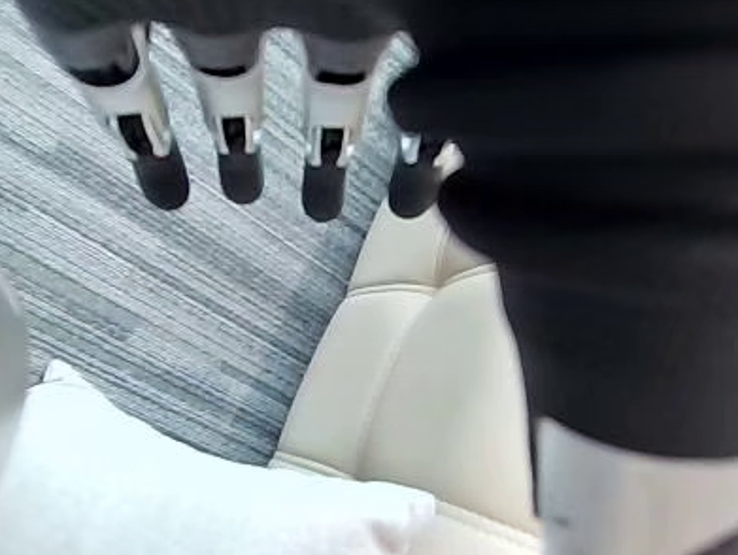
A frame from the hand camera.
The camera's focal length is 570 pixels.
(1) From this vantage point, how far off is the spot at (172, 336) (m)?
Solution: Roughly 0.562 m.
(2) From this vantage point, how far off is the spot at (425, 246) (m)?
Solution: Roughly 0.543 m.
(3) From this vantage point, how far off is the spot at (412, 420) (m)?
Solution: Roughly 0.414 m.
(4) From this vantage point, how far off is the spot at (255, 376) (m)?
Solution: Roughly 0.610 m.
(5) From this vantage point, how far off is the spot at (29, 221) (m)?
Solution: Roughly 0.498 m.
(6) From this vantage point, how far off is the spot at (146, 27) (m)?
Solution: Roughly 0.113 m.
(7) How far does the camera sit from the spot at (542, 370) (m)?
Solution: Roughly 0.067 m.
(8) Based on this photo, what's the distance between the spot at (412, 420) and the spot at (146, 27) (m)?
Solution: Roughly 0.347 m.
